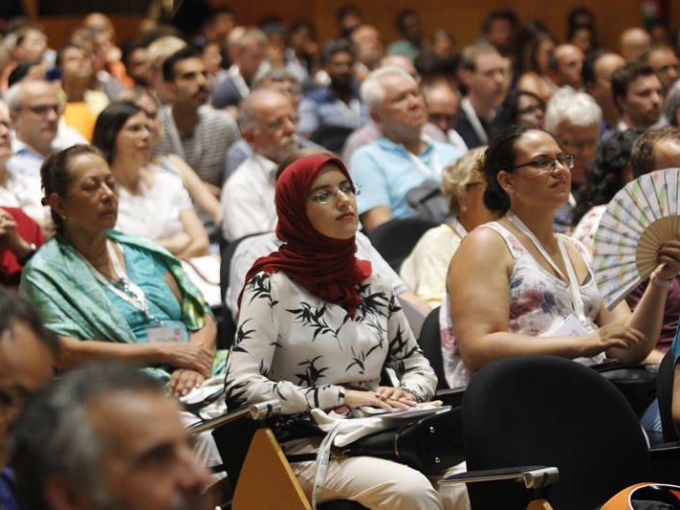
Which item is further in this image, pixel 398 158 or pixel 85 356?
pixel 398 158

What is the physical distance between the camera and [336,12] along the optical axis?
80.3 feet

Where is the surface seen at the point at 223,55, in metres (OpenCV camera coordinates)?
(-1.10, -1.89, 20.79)

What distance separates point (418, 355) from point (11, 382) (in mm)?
3070

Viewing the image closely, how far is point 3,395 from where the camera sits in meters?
3.22

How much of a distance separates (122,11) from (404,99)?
46.1 ft

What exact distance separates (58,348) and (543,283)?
2977 millimetres

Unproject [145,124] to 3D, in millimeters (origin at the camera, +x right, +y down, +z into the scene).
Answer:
(-824, -552, 9338)

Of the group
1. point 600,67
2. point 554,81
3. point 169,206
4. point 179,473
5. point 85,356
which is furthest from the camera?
point 554,81

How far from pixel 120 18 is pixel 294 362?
61.7ft

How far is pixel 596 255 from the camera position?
6481 mm

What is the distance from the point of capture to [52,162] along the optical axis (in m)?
7.07

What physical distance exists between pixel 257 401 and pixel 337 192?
77cm

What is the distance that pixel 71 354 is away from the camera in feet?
21.5

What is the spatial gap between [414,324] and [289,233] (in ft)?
5.06

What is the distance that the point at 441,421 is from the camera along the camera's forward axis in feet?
18.2

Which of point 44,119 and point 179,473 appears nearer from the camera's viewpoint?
point 179,473

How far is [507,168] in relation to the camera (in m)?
6.62

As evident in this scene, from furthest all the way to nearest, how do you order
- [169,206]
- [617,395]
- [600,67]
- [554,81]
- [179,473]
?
[554,81], [600,67], [169,206], [617,395], [179,473]

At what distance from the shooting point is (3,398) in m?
3.22

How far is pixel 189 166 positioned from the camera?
484 inches

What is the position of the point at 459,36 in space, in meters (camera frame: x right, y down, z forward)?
(1.33, -2.42, 24.41)

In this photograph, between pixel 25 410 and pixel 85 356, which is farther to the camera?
pixel 85 356
